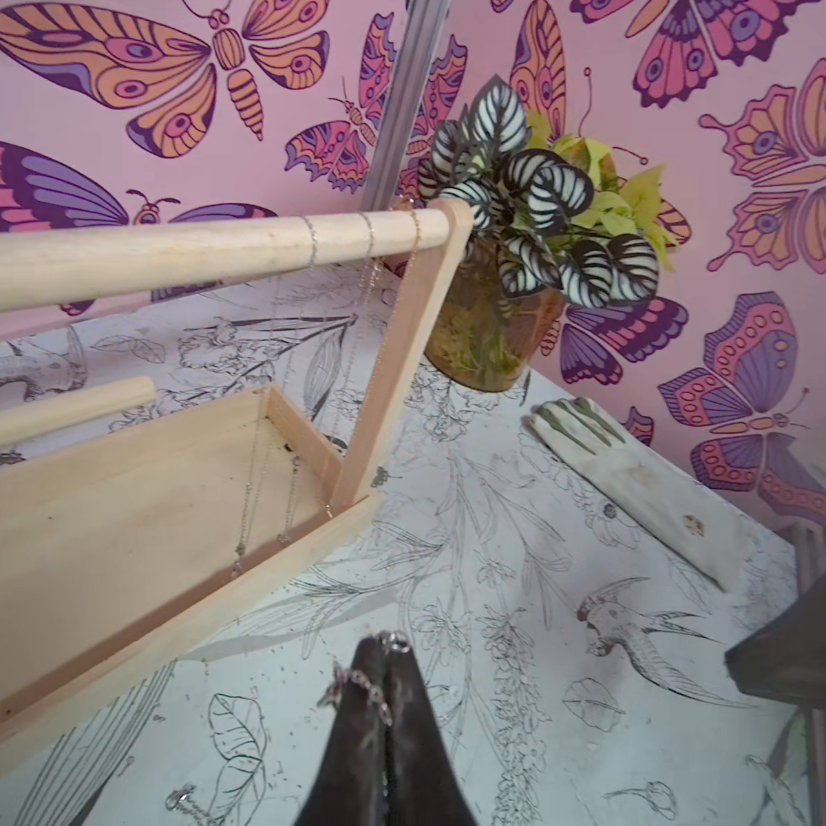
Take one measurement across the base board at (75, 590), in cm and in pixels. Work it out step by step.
True size ≈ 15.7 cm
Edge pixels: (31, 459), (111, 698)
Apparent size = √((111 - 31)² + (698 - 459)²) = 252 px
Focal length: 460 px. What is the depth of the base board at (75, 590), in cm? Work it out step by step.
Depth = focal length × true size / apparent size = 460 × 15.7 / 252 = 28.7 cm
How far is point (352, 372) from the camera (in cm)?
54.6
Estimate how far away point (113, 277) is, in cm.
13.0
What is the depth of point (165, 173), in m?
0.492
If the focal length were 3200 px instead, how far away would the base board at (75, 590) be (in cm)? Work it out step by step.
Depth = focal length × true size / apparent size = 3200 × 15.7 / 252 = 199.4 cm
